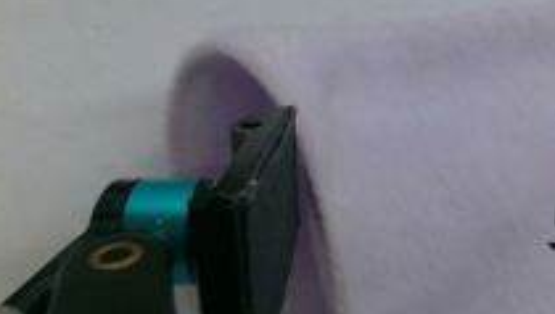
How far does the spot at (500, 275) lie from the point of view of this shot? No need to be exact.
approximately 140 mm
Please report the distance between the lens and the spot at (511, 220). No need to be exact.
approximately 147 mm
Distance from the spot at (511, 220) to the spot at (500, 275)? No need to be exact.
approximately 16 mm
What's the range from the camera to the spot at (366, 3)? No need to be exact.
approximately 187 mm
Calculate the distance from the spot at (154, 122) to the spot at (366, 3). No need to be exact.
approximately 83 mm
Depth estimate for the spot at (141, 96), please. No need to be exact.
approximately 155 mm
